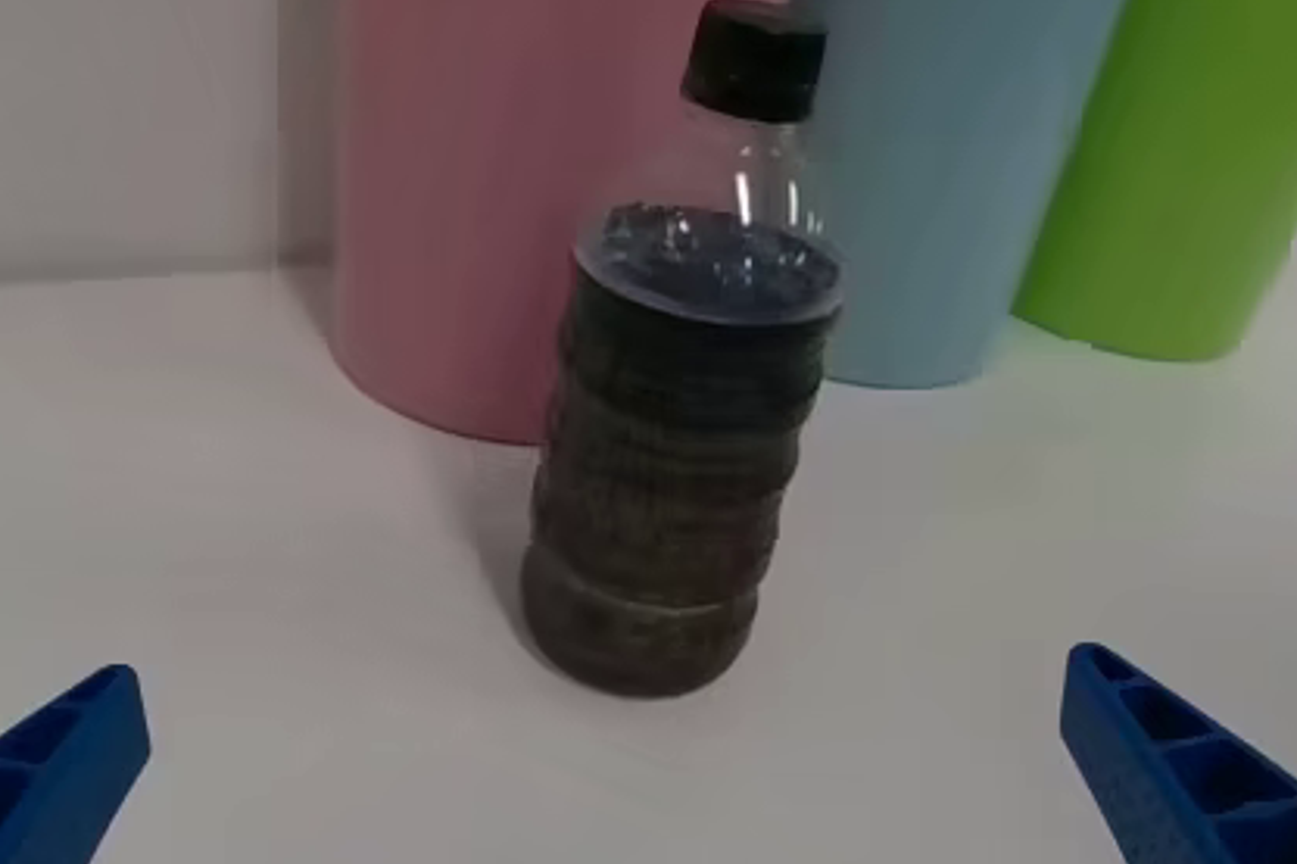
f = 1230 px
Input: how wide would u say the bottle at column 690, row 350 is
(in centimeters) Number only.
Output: 6
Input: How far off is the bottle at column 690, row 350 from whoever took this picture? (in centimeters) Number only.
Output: 28
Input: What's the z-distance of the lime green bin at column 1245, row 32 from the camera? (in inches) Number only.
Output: 20
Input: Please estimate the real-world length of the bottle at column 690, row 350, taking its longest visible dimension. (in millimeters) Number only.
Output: 181
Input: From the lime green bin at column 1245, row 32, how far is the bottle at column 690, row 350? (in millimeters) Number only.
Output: 356
